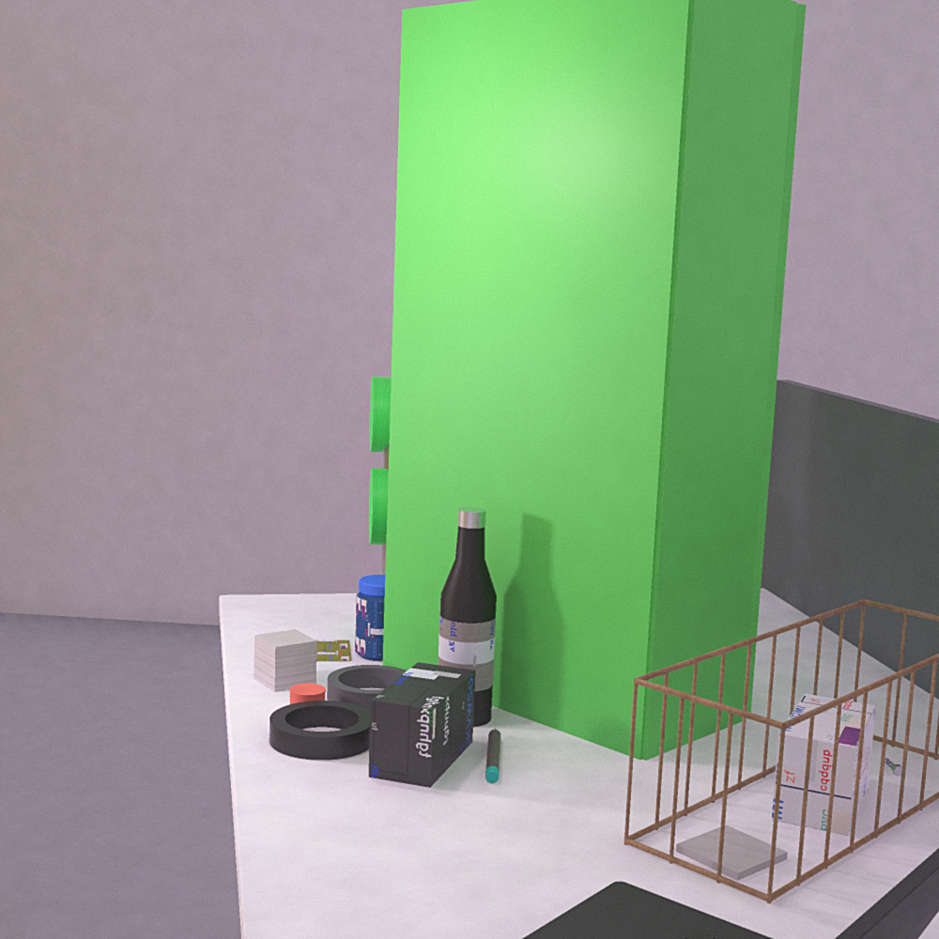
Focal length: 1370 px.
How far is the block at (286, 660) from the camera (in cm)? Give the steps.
Actual size ~ 7.0 cm
Edge pixels: (255, 659), (316, 661)
Size in pixels = sqrt((316 - 255)**2 + (661 - 659)**2) = 61 px
Depth = focal length * actual size / size in pixels = 1370 * 7.0 / 61 = 157.2 cm
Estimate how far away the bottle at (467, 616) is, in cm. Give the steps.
Actual size ~ 5.9 cm
Edge pixels: (439, 615), (495, 617)
Size in pixels = sqrt((495 - 439)**2 + (617 - 615)**2) = 56 px
Depth = focal length * actual size / size in pixels = 1370 * 5.9 / 56 = 144.3 cm
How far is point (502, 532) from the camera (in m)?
1.49
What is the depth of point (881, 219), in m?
4.58
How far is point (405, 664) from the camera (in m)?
1.62
